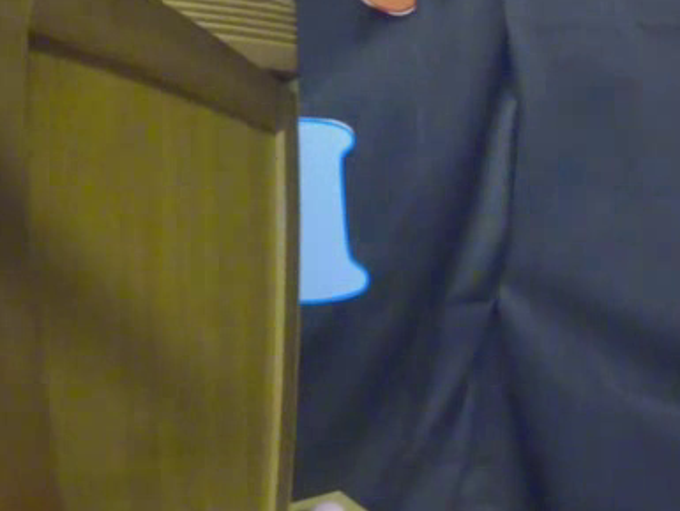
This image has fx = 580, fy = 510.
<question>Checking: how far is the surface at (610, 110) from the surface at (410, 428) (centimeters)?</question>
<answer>83.3 centimeters</answer>
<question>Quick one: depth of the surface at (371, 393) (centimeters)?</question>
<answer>102.8 centimeters</answer>
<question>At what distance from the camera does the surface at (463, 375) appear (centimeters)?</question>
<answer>117.5 centimeters</answer>
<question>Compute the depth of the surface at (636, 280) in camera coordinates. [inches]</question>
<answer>37.8 inches</answer>
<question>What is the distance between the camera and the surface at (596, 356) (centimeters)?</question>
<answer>101.2 centimeters</answer>
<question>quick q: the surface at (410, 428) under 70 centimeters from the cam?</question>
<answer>Nope</answer>
